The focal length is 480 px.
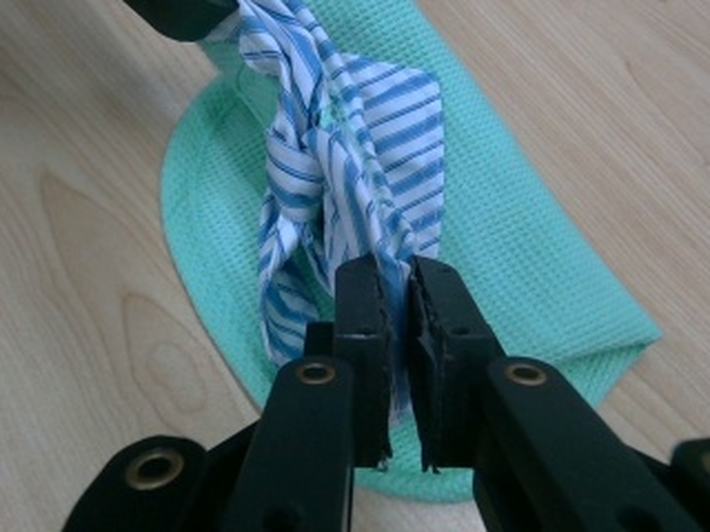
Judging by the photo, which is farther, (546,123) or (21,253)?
(546,123)

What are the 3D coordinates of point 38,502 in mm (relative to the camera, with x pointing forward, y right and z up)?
(131, -87, -65)

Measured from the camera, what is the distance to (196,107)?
18.0 centimetres

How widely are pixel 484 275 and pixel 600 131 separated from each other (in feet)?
0.324

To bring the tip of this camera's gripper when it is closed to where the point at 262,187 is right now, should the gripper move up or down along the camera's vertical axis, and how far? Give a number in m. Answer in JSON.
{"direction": "up", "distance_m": 0.034}

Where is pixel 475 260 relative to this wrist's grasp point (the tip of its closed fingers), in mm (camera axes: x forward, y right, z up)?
(38, 30, 8)

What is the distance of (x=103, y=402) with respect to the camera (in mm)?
142

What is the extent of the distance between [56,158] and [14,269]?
0.142 ft

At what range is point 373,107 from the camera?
154 millimetres

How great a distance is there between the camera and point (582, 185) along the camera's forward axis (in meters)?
0.188

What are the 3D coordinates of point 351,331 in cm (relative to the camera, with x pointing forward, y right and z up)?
(7.5, -0.1, -1.0)

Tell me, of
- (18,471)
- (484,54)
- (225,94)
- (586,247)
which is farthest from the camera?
(484,54)

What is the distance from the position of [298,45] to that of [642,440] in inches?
6.09

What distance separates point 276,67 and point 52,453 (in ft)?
0.404

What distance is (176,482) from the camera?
5.5 cm

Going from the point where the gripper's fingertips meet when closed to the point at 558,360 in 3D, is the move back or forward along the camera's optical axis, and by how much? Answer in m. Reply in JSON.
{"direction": "forward", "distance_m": 0.028}

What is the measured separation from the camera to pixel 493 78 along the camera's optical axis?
20.5 centimetres

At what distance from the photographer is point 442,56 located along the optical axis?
0.557ft

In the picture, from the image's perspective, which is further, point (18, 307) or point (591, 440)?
point (18, 307)

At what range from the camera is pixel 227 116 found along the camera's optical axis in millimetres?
180

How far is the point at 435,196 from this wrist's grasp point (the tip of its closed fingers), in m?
0.051

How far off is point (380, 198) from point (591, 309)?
0.092 meters

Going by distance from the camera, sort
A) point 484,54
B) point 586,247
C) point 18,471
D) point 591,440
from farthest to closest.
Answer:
point 484,54 > point 586,247 > point 18,471 > point 591,440

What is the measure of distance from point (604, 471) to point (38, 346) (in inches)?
6.15

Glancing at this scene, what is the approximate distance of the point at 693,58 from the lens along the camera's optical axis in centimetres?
22.0

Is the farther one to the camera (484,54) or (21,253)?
(484,54)

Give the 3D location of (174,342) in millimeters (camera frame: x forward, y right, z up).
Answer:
(151, -57, -24)
